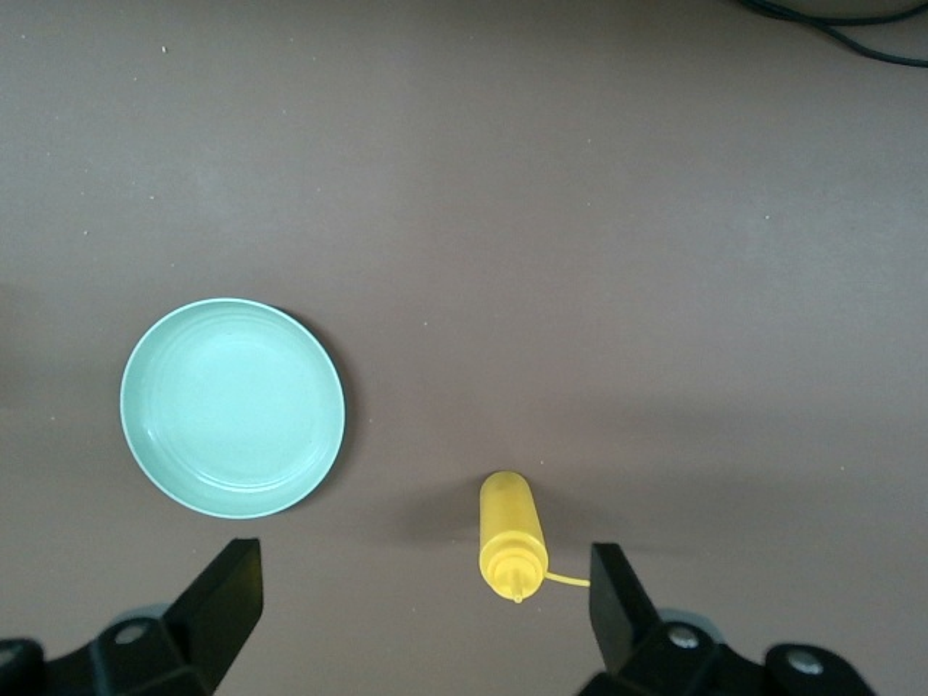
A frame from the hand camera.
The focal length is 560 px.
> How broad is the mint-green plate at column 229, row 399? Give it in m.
0.196 m
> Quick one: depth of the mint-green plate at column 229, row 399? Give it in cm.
50.8 cm
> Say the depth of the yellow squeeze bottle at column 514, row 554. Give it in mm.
374 mm
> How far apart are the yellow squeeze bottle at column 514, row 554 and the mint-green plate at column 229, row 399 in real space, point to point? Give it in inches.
11.6 in
